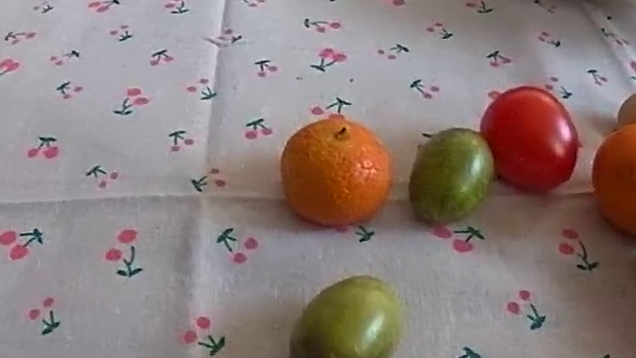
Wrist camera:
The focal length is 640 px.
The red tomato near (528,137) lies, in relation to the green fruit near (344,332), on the right side of it in the image.
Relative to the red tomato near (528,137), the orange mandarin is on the left in the image.
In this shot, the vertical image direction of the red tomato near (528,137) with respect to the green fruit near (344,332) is up.
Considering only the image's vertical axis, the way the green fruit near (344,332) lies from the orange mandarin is down.
